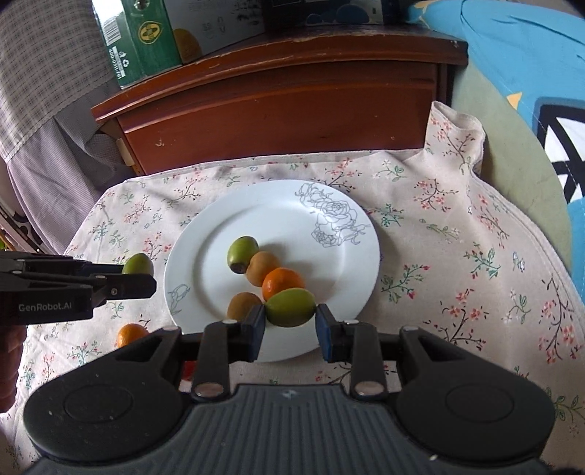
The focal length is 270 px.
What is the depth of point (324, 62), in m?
0.23
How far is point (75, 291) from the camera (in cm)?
11.1
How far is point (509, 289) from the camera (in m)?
0.17
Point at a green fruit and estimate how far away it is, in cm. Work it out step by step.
Location: (291, 307)
Edges: (287, 289), (293, 326)
Size in pixels = √((293 - 287)² + (326 - 289)²) = 37 px
Real size ≈ 2.0 cm
Distance = focal length · real size / size in pixels = 270 · 2.0 / 37 = 14.6 cm
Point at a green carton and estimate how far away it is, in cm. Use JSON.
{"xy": [139, 45], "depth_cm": 21.7}
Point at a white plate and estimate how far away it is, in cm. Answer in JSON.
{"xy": [320, 233], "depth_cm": 26.3}
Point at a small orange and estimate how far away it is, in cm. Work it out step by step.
Location: (281, 279)
Edges: (261, 288), (299, 275)
Size in pixels = √((299 - 261)² + (288 - 275)²) = 40 px
Real size ≈ 3.0 cm
Distance = focal length · real size / size in pixels = 270 · 3.0 / 40 = 20.2 cm
